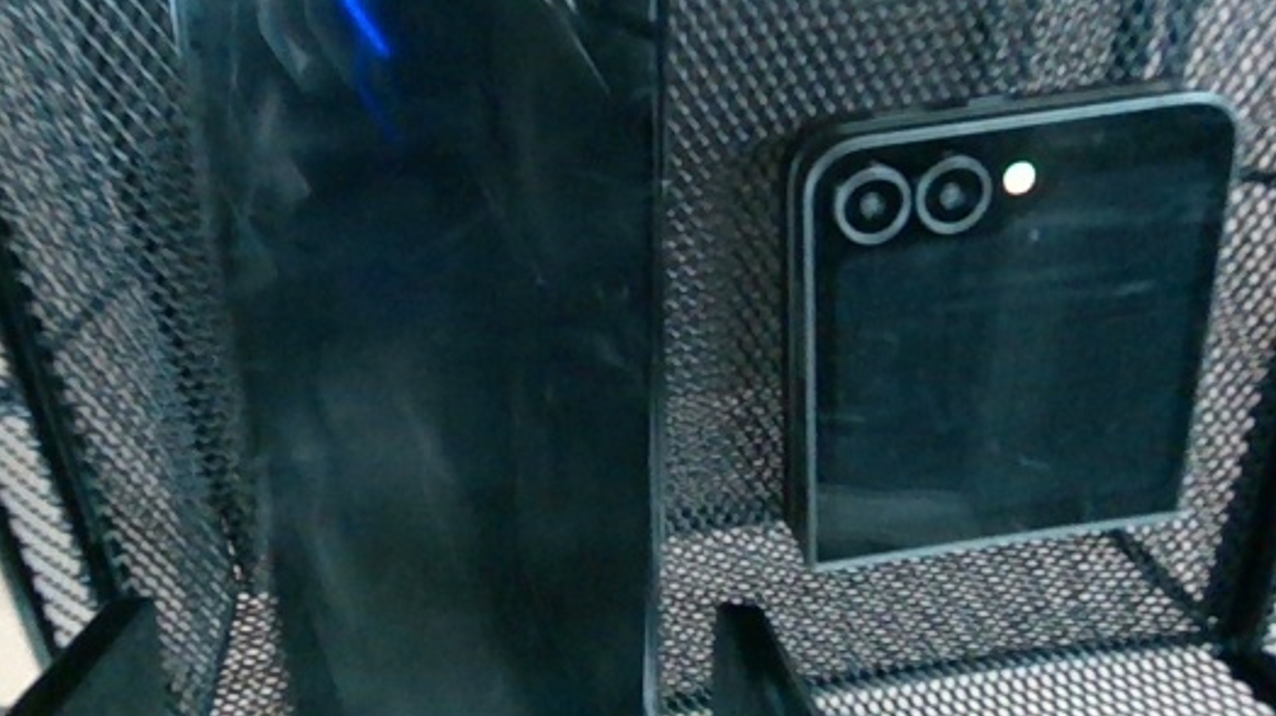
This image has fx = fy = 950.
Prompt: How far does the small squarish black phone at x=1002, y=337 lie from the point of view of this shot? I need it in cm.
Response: Estimated at 16.1 centimetres.

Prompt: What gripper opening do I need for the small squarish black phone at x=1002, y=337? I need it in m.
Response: Roughly 0.074 metres.

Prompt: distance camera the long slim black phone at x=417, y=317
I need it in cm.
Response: Around 16.7 centimetres.

